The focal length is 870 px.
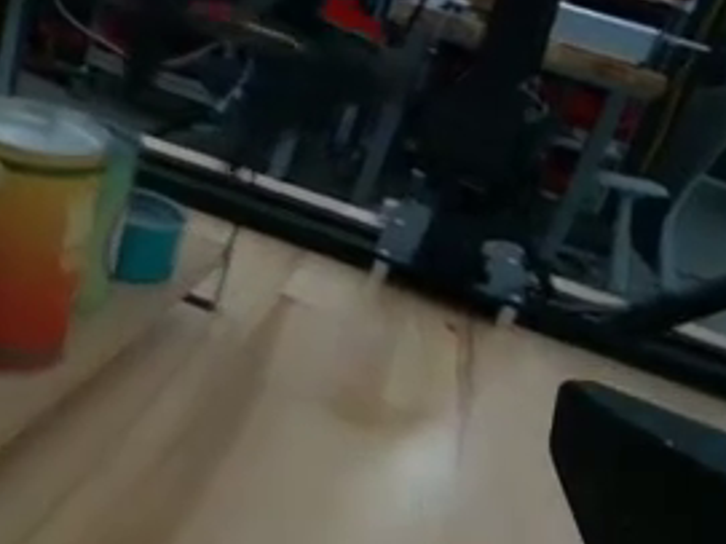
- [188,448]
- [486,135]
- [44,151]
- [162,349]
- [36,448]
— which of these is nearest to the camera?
[44,151]

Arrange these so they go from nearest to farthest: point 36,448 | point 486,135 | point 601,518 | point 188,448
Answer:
1. point 601,518
2. point 36,448
3. point 188,448
4. point 486,135

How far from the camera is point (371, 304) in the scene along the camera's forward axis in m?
0.691

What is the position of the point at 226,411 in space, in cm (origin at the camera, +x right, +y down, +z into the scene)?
(-7.4, 7.5, 46.2)

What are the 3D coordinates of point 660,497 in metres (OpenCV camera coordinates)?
(0.029, 0.023, 0.095)

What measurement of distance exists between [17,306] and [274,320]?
27.2 centimetres

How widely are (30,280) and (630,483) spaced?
292 millimetres

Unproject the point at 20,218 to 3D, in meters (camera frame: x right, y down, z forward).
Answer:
(-0.135, -0.021, 0.325)

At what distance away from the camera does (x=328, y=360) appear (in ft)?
1.873

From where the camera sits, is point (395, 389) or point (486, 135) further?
point (486, 135)

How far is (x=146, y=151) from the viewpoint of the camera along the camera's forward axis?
0.826m

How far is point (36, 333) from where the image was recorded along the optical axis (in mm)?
353

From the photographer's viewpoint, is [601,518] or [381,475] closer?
[601,518]

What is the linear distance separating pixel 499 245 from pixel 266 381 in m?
0.335

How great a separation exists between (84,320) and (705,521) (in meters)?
0.375

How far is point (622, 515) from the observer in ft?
0.332

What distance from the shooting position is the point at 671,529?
3.70 inches

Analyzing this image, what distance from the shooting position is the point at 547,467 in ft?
1.763

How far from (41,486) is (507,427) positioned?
1.037ft

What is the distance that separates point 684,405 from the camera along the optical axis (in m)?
0.708

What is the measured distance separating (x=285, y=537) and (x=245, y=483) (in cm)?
3.8

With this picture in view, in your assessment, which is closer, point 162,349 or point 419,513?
point 419,513

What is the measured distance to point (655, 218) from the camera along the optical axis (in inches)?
130.56
